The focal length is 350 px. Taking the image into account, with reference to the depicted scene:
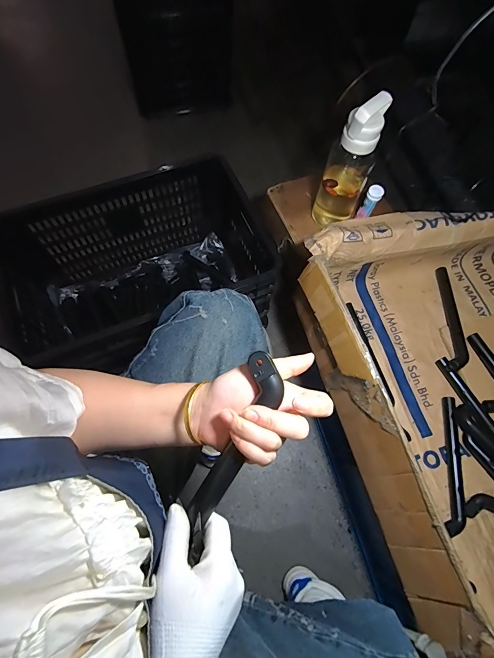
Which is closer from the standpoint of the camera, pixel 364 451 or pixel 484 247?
pixel 364 451

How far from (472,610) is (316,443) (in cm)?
43.3

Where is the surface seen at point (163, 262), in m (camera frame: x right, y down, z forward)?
(-0.239, -0.188, 1.003)

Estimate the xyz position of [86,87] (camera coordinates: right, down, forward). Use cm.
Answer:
(-63.9, -96.5, 140.1)

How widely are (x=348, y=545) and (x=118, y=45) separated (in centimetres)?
170.3

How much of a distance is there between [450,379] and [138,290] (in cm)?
77.0

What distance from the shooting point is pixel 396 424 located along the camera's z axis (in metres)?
0.55

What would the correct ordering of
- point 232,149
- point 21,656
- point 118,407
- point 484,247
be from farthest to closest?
point 232,149 → point 484,247 → point 118,407 → point 21,656

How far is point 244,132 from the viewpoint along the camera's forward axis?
136.6 centimetres

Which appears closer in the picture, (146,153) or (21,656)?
(21,656)

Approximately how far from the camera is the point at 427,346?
727mm

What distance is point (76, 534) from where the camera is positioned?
0.22 m

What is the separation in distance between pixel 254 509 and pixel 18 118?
1.75 meters

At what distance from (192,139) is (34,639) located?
1.53 m

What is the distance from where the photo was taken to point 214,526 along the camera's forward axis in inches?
12.80

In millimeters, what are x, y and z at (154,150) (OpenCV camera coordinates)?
(-380, -731, 1442)

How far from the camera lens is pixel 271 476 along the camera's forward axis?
0.84 metres

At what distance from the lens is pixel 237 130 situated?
4.480ft

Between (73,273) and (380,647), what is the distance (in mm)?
994

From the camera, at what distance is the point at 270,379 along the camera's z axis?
0.32m

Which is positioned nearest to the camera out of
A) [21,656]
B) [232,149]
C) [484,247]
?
[21,656]

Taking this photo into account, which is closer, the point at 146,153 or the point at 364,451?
the point at 364,451

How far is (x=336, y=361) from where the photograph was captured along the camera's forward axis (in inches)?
24.88
